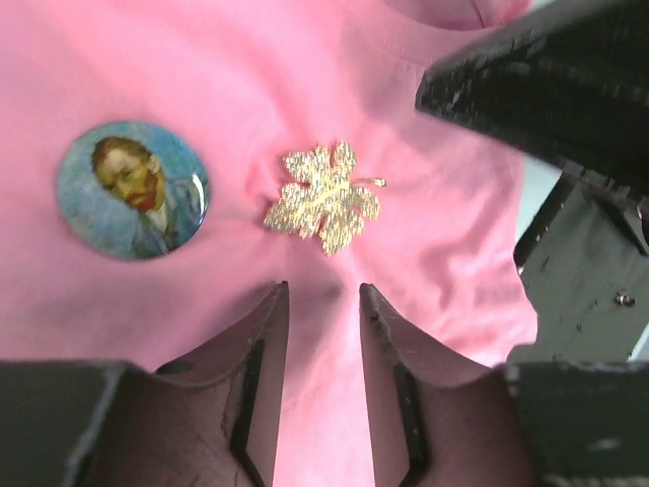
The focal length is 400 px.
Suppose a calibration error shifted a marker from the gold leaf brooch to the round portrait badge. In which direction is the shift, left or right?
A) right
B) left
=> B) left
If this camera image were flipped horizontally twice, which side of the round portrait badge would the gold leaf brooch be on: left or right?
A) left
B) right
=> B) right
